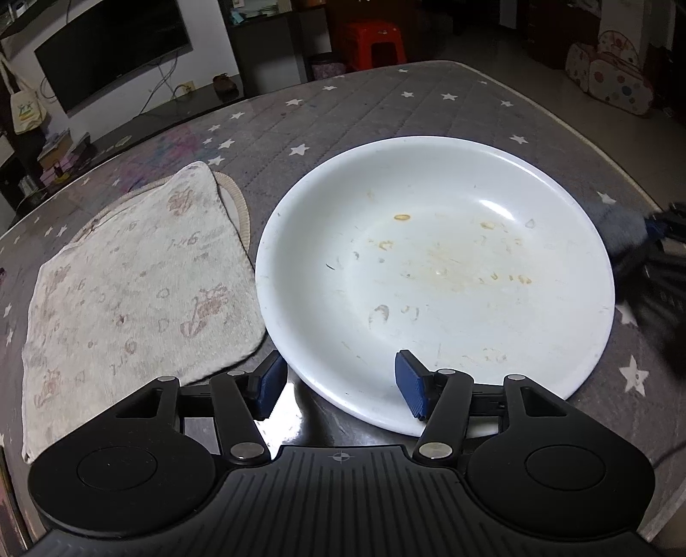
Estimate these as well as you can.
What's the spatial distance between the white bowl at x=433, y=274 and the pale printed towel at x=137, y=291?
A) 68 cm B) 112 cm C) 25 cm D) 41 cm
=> C
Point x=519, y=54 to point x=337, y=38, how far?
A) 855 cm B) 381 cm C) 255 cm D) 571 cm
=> C
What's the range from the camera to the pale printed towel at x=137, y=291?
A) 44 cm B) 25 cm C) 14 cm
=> B
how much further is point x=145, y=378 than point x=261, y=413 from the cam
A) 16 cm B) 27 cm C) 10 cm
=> C
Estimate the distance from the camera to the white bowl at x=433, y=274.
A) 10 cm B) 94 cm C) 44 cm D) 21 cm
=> D
